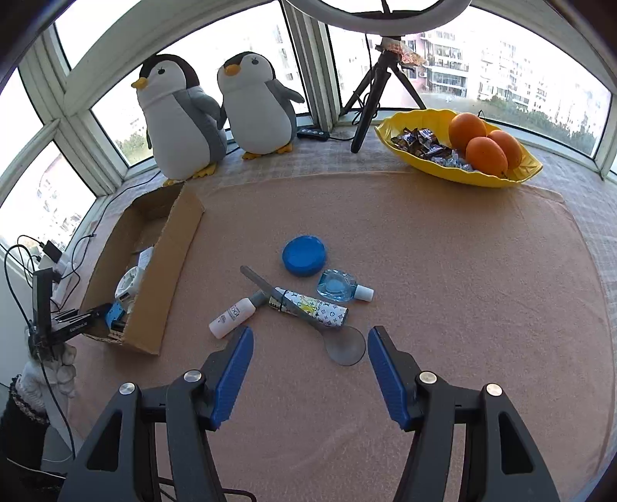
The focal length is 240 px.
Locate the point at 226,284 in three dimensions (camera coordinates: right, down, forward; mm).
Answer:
(-104, 19, 286)

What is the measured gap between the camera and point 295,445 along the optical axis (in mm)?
178

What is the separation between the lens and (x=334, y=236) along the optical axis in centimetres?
29.1

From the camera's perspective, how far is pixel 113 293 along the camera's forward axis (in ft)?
1.03

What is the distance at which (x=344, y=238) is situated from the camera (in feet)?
0.94

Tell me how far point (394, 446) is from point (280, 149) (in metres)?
0.48

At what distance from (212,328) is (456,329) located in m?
0.26

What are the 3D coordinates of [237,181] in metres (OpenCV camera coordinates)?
(-0.132, -0.161, 0.403)

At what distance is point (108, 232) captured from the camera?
450mm

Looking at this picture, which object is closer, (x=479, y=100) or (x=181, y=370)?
(x=181, y=370)

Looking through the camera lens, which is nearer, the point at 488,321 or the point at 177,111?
the point at 488,321

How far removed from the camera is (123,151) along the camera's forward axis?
53.5 cm

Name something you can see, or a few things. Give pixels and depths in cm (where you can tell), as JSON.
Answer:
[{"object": "grey spoon", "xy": [339, 346], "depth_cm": 21.8}, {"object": "tripod", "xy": [370, 104], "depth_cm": 31.5}, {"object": "yellow bowl", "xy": [459, 155], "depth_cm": 30.3}, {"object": "blue glass bottle", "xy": [339, 286]}, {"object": "box", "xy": [170, 247], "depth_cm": 28.4}, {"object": "small white bottle", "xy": [231, 315], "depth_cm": 24.1}]

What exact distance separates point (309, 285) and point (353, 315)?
60 millimetres

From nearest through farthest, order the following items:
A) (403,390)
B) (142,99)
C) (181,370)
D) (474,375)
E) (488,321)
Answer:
(403,390) → (474,375) → (488,321) → (181,370) → (142,99)

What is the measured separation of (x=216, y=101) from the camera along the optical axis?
0.36 meters

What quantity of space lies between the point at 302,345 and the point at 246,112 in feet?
1.27

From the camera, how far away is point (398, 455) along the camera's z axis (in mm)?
155
